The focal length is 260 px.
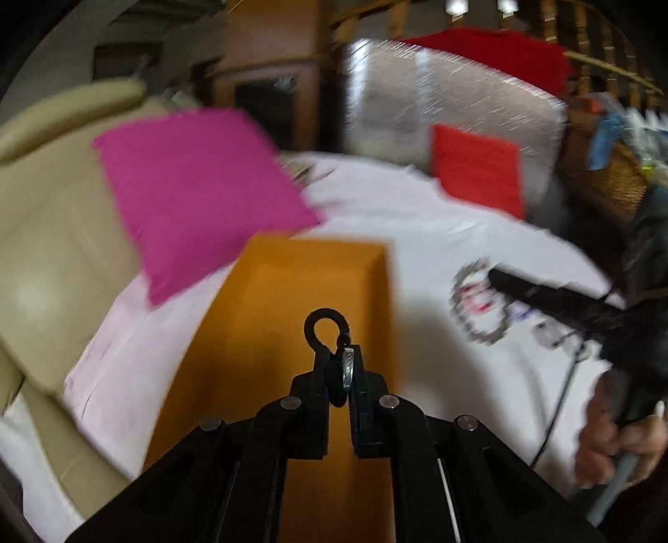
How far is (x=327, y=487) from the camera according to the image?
0.572 feet

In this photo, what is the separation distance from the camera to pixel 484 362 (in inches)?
11.06

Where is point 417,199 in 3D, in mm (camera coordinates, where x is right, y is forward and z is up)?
(228, 641, 238)

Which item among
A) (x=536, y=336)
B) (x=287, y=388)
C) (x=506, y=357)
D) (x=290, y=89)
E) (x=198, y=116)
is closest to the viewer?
(x=287, y=388)

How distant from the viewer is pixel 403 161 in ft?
3.266

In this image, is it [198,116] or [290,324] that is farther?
[198,116]

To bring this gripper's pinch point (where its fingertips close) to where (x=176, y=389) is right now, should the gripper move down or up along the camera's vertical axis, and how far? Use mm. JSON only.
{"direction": "down", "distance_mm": 60}

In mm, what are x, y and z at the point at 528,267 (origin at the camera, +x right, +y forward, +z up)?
(450, 466, 44)

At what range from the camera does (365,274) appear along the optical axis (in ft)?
1.269

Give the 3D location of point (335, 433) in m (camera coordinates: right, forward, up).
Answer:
(0.001, 0.215, -0.138)

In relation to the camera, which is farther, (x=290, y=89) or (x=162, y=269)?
(x=290, y=89)

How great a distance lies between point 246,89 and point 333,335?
96.1 cm

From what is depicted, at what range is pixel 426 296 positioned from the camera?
372mm

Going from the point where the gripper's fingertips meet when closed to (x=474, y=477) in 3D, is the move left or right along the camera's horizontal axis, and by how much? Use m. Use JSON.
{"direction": "right", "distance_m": 0.037}

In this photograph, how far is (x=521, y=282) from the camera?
140mm

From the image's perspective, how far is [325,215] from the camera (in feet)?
1.977

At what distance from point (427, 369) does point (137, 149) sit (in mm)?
555

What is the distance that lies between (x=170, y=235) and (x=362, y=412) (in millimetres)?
367

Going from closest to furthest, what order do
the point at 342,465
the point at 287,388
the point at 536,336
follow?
the point at 342,465, the point at 287,388, the point at 536,336

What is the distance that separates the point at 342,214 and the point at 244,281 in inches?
13.83

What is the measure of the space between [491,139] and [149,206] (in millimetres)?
1168

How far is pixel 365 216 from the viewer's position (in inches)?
23.74

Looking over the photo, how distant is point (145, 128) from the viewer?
30.7 centimetres

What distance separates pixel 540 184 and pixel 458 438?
4.311 ft

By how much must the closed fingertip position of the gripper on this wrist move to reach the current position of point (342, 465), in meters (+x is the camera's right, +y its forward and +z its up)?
(0.009, 0.060, -0.125)

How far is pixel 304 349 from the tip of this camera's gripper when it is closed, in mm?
167
